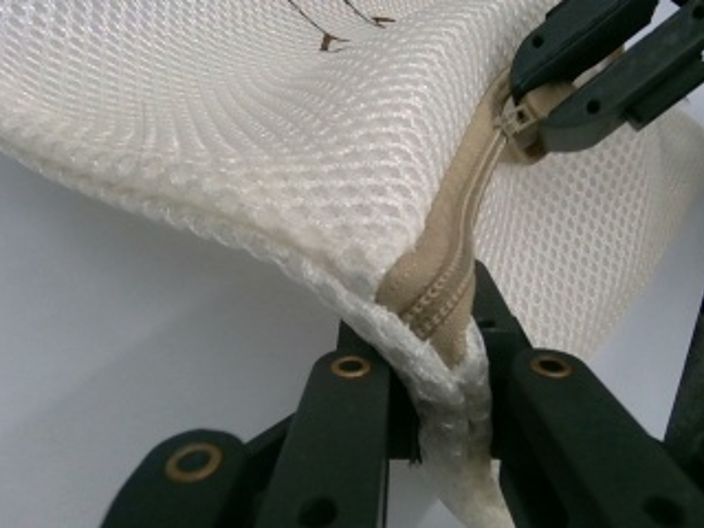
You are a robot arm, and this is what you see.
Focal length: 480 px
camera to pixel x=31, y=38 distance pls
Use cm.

roughly 11.4 cm

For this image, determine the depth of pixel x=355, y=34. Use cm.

roughly 20.2 cm

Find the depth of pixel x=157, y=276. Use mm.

roughly 117 mm

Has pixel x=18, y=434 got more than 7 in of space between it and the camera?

no

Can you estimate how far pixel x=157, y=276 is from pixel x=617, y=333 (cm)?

roughly 14.3 cm

